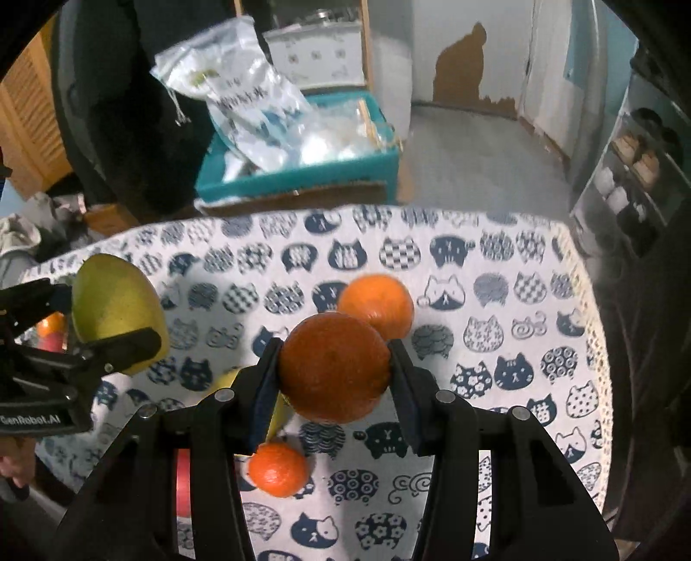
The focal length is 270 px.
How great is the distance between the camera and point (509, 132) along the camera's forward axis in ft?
3.47

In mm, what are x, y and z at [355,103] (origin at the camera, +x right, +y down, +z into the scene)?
(32, -263, 335)

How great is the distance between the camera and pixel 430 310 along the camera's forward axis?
244 millimetres

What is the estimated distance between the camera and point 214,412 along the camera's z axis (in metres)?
0.07

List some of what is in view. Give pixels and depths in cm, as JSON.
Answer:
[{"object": "larger orange", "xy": [378, 302], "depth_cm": 20.0}]

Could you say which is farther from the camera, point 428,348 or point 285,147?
point 285,147

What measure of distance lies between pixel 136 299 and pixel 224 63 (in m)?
0.49

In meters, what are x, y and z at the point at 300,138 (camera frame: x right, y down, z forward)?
(-0.058, -0.246, 0.418)

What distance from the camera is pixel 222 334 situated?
253mm

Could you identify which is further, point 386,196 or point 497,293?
point 386,196

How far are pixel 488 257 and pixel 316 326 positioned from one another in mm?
223

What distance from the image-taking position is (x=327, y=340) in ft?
0.30

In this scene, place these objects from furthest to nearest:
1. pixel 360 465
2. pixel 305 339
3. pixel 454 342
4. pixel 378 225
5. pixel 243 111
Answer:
pixel 243 111 > pixel 378 225 > pixel 454 342 > pixel 360 465 > pixel 305 339

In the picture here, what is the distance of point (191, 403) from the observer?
0.22 metres

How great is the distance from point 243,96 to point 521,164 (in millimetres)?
1156

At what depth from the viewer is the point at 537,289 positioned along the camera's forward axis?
0.22 meters

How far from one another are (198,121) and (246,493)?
61.1cm

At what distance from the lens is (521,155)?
94.4 centimetres
